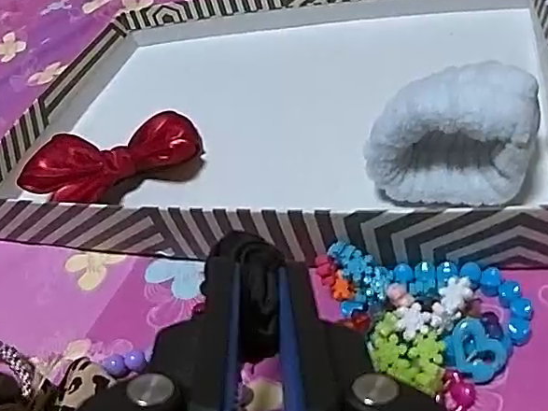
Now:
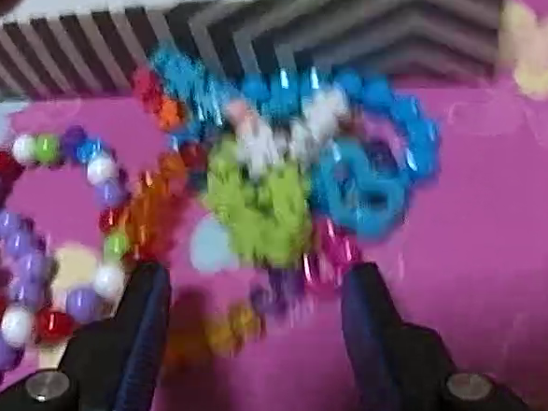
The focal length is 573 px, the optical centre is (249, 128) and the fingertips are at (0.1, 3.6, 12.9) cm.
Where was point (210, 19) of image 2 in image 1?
[377, 224]
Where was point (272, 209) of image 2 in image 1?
[418, 361]
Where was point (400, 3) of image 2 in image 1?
[509, 218]
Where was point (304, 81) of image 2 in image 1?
[440, 269]
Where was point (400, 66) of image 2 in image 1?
[506, 258]
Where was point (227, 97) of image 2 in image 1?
[387, 281]
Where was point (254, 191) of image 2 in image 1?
[406, 348]
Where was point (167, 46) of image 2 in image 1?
[343, 239]
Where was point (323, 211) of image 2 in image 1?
[452, 363]
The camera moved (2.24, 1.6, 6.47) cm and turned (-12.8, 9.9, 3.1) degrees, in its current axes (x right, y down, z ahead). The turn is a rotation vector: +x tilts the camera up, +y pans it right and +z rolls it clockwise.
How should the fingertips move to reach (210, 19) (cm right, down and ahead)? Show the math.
In image 1: (377, 224)
Lens distortion: small
Without the rotation = (377, 224) rotated by (12.8, -9.9, -3.1) degrees = (276, 90)
Shift in y = 90 - 19 = 71 px
Pixels from centre = 90 - 128 = -38 px
Depth = (focal length * move down - pixels from centre * move ahead) / shift = (573 * 1.6 - (-38) * 6.47) / 71 = (916.8 - (-245.86)) / 71 = 1162.66 / 71 = 16.4 cm
Right of the camera = (x - centre x) * depth / focal length = (210 - 249) * 16.4 / 573 = -1.1 cm
Down from the camera = (y - centre y) * depth / focal length = (19 - 128) * 16.4 / 573 = -3.1 cm
Offset = (right, down, depth) - fingertips = (-1.1, -3.1, 16.4) - (0.1, 3.6, 12.9) = (-1.2, -6.7, 3.5) cm
Between the fingers? no
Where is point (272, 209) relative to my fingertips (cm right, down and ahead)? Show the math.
In image 1: (418, 361)
Lens distortion: too large to triangulate
Depth ~ 13.2 cm
Right of the camera = (x - centre x) * depth / focal length = (272 - 249) * 13.2 / 573 = 0.5 cm
Down from the camera = (y - centre y) * depth / focal length = (209 - 128) * 13.2 / 573 = 1.9 cm
Offset = (right, down, depth) - fingertips = (0.5, 1.9, 13.2) - (0.1, 3.6, 12.9) = (0.4, -1.7, 0.3) cm
Between the fingers? maybe
